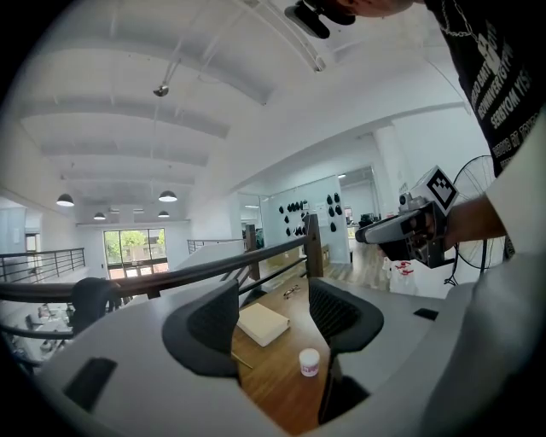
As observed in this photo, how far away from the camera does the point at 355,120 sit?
1.107 m

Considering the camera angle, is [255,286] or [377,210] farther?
[377,210]

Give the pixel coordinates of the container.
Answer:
(310, 362)

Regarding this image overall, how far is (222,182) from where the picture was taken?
10.087ft

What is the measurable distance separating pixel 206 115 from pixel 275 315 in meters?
3.471

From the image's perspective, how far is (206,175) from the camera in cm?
381.6

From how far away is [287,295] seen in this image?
736 millimetres

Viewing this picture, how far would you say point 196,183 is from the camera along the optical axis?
175.89 inches

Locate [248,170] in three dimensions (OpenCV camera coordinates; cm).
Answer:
(-48.2, -90.9, 235.0)

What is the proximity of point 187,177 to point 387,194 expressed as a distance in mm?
6356

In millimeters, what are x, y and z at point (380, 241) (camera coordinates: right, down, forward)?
(159, 35, 161)

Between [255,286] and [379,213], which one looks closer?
[255,286]

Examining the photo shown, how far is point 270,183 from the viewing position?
455.2 cm

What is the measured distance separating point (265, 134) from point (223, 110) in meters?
1.231

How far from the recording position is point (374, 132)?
80.23 inches

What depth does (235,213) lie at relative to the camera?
356.2 cm

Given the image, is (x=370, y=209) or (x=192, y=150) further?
(x=370, y=209)

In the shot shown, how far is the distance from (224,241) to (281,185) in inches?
99.25
